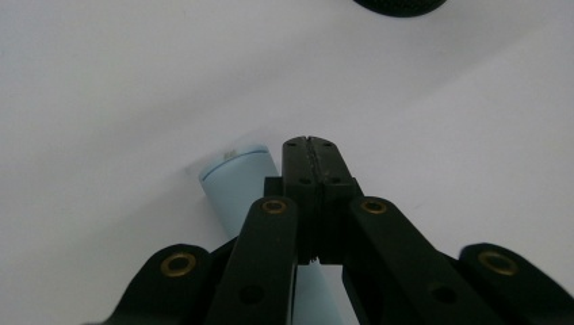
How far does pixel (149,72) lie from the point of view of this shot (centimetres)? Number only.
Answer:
14.5
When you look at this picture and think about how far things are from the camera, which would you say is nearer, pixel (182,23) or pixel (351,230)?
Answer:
pixel (351,230)
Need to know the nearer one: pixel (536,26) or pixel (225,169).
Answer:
pixel (225,169)
